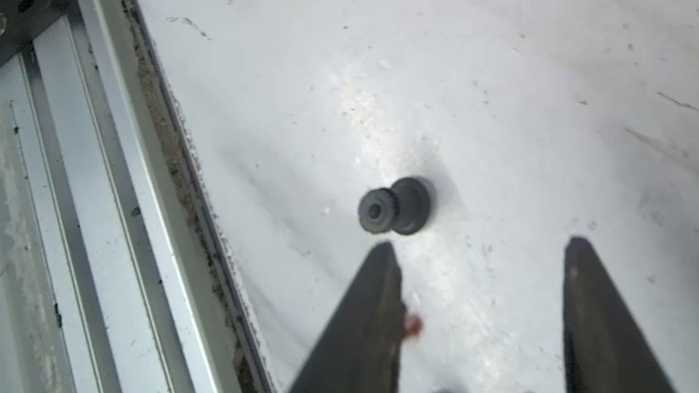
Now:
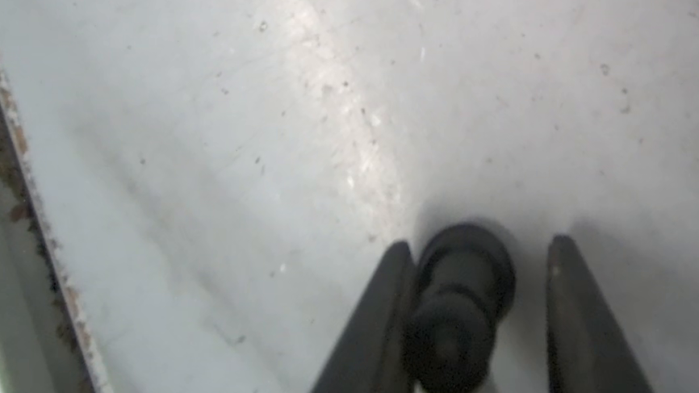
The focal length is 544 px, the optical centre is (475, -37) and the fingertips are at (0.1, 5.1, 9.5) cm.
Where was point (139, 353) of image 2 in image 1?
[258, 268]
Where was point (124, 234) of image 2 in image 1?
[249, 205]
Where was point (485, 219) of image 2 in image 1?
[423, 169]
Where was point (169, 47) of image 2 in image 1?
[267, 104]
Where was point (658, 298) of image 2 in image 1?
[509, 196]
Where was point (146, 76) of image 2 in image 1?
[257, 120]
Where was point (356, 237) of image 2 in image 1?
[361, 188]
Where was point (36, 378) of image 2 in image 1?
[207, 291]
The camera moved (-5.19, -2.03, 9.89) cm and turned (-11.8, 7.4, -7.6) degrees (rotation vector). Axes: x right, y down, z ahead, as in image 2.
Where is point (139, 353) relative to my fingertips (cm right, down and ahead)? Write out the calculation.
In image 1: (258, 268)
Lens distortion: small
With the camera's turn undone = (258, 268) rotated by (11.8, -7.4, 7.6) degrees = (163, 115)
Parallax in y = 115 - 353 = -238 px
Pixels from centre = 115 - (-37) = 152 px
Depth = (focal length × move down - pixels from centre × move ahead) / parallax = (544 × (-2.03) - 152 × 9.89) / (-238) = (-1104.32 - 1503.28) / (-238) = -2607.6 / (-238) = 11.0 cm
Right of the camera ≈ -6.9 cm
Down from the camera ≈ 7.4 cm
Offset = (right, down, depth) - fingertips = (-6.9, 7.4, 11.0) - (0.1, 5.1, 9.5) = (-7.0, 2.3, 1.5) cm
Between the fingers? no
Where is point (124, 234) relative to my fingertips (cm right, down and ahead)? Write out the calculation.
In image 1: (249, 205)
Lens distortion: small
With the camera's turn undone = (249, 205) rotated by (11.8, -7.4, 7.6) degrees = (156, 56)
Parallax in y = 56 - 234 = -178 px
Pixels from centre = 56 - (-37) = 93 px
Depth = (focal length × move down - pixels from centre × move ahead) / parallax = (544 × (-2.03) - 93 × 9.89) / (-178) = (-1104.32 - 919.77) / (-178) = -2024.09 / (-178) = 11.4 cm
Right of the camera ≈ -7.4 cm
Down from the camera ≈ 5.3 cm
Offset = (right, down, depth) - fingertips = (-7.4, 5.3, 11.4) - (0.1, 5.1, 9.5) = (-7.5, 0.2, 1.9) cm
Between the fingers? no
